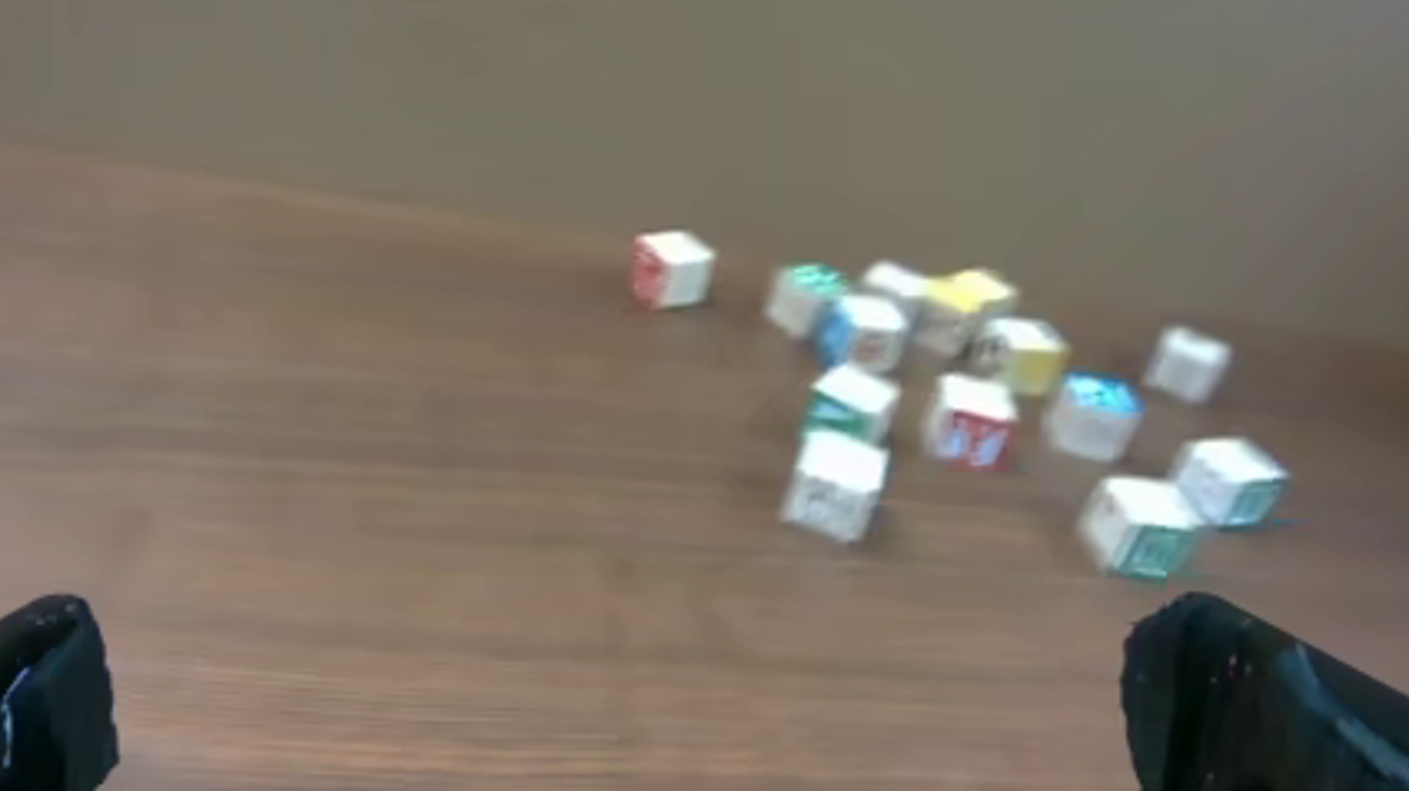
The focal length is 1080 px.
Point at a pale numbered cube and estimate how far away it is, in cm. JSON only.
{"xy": [1227, 476], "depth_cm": 49.7}
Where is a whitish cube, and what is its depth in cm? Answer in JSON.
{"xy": [1094, 413], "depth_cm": 52.8}
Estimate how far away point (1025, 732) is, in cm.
36.3
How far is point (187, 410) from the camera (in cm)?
42.5
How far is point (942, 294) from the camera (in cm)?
60.6
